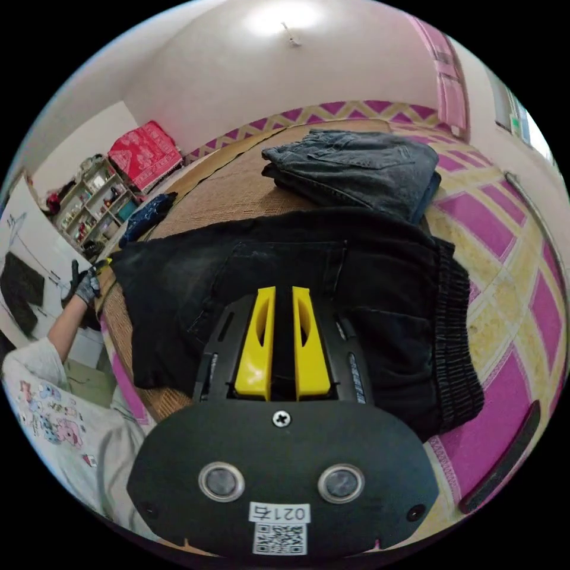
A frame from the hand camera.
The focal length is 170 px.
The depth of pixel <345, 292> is 19 centimetres.
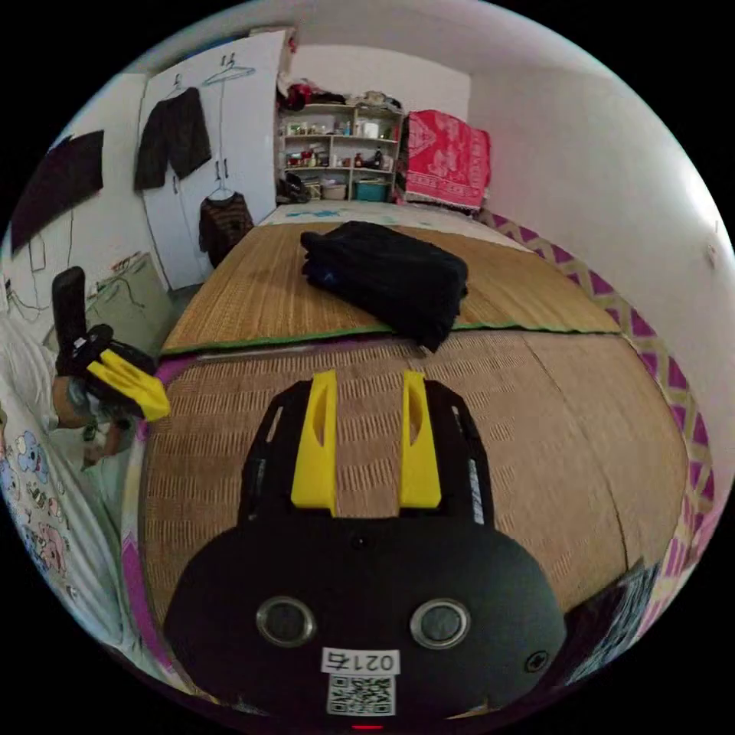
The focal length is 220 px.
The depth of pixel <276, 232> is 86 centimetres.
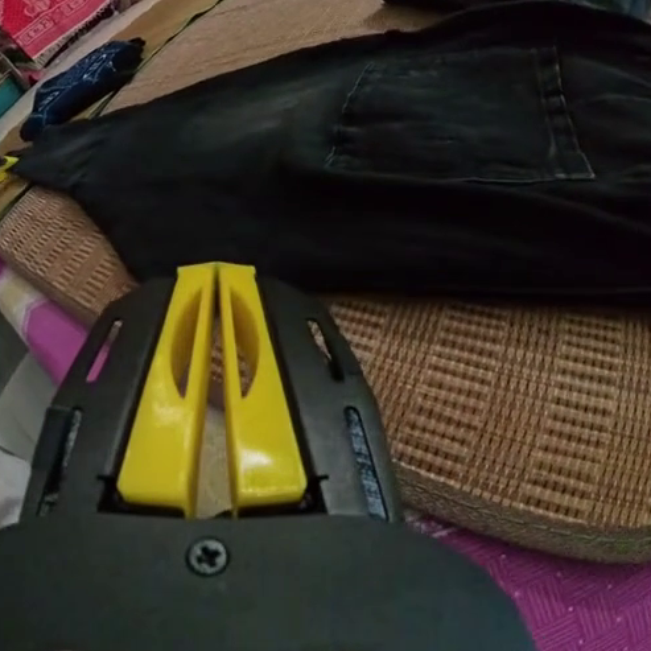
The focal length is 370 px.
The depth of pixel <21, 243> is 46 centimetres.
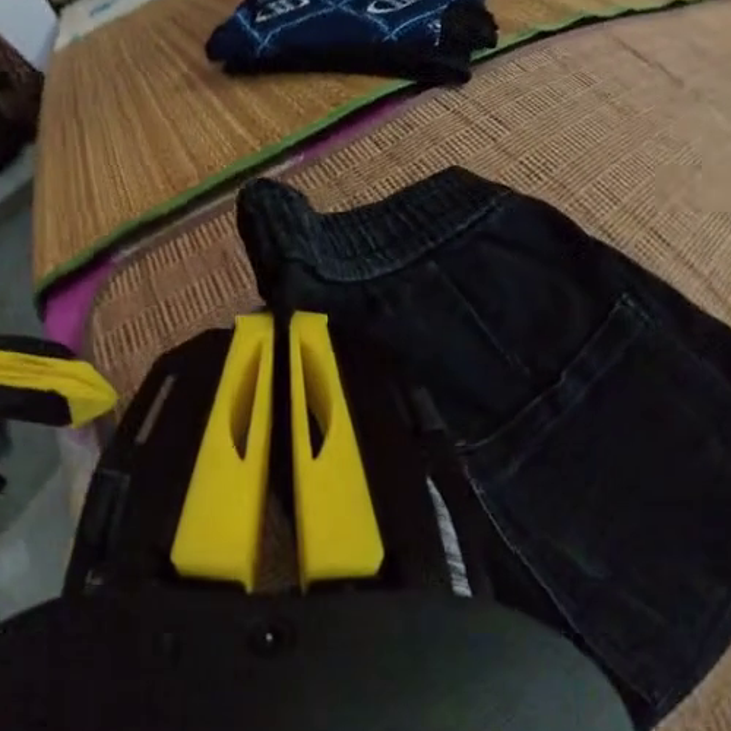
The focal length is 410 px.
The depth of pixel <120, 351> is 34 centimetres.
